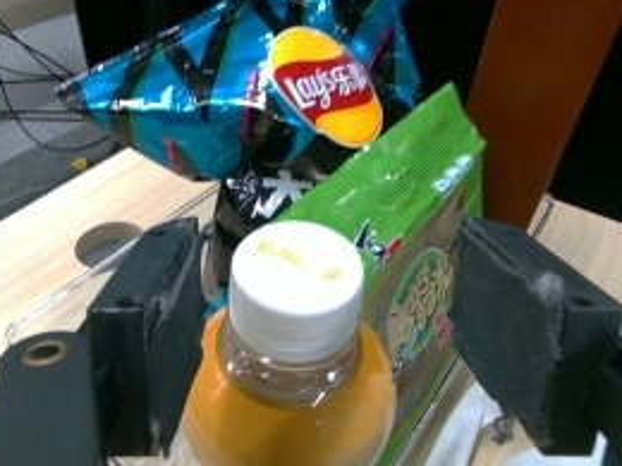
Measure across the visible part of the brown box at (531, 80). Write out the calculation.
True size ~ 4.7 cm
Edges: (481, 59), (582, 102)
Size in the image = sqrt((582 - 481)**2 + (102 - 59)**2) = 110 px
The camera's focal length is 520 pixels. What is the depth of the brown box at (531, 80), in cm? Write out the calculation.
Distance = focal length * true size / size in the image = 520 * 4.7 / 110 = 22.2 cm
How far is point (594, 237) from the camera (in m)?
0.40
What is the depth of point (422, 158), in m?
0.20
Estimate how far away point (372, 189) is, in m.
0.19
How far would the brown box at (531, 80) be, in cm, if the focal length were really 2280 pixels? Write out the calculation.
Distance = focal length * true size / size in the image = 2280 * 4.7 / 110 = 97.4 cm
